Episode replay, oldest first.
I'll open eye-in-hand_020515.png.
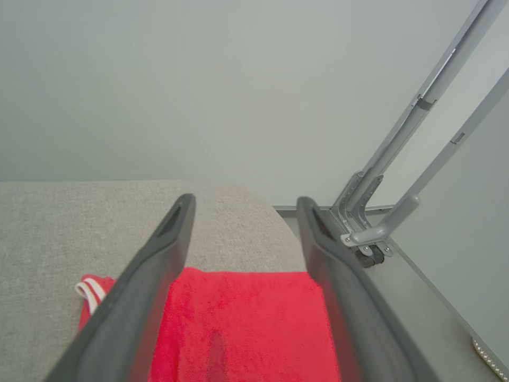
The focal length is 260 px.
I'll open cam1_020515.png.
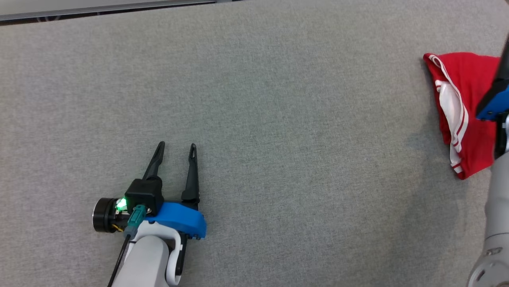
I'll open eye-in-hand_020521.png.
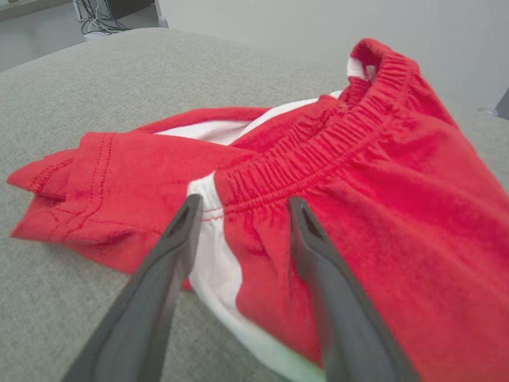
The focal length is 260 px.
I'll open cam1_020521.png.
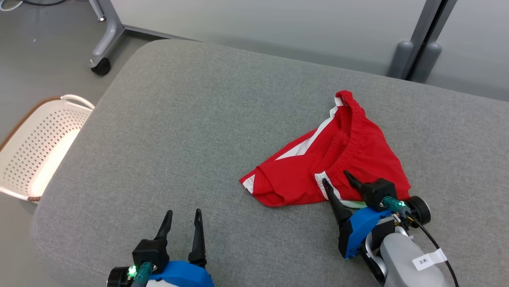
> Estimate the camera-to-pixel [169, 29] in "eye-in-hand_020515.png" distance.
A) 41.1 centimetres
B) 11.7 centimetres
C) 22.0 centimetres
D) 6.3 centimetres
A
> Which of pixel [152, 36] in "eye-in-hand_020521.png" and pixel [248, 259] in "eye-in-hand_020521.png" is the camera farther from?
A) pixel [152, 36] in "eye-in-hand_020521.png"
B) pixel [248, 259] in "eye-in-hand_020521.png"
A
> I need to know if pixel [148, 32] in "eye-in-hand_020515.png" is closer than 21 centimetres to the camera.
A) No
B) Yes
A
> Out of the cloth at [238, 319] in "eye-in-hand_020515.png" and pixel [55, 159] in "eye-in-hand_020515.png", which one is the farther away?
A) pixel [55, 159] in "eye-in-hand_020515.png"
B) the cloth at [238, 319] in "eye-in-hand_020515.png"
A
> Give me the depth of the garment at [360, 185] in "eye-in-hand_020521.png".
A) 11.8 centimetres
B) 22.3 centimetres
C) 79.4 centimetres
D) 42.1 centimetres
A
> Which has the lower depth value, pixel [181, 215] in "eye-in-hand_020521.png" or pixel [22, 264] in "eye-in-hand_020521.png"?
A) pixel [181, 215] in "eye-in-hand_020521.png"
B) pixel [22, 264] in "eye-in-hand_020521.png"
A
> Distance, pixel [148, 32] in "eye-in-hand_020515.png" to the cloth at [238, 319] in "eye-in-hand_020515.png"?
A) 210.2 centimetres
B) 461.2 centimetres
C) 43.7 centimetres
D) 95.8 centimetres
C
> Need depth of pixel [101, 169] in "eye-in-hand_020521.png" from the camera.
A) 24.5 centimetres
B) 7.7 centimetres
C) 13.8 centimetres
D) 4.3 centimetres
C
